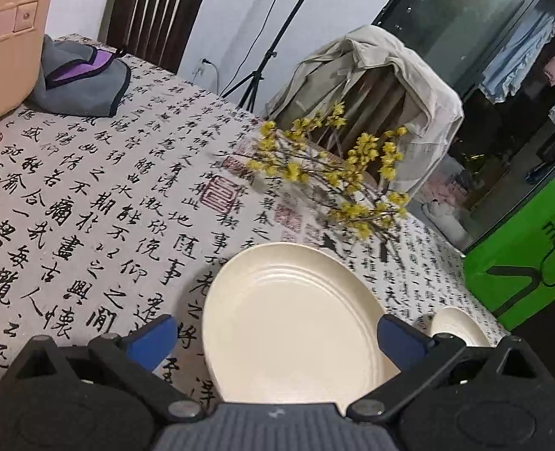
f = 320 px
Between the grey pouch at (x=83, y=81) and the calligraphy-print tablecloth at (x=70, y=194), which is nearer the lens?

Pretty sure it's the calligraphy-print tablecloth.

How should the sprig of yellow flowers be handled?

It should be grasped gently by its stem so that the blossoms are not crushed.

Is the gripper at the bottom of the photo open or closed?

The gripper is open.

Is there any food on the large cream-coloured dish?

No, the large cream-coloured dish is empty.

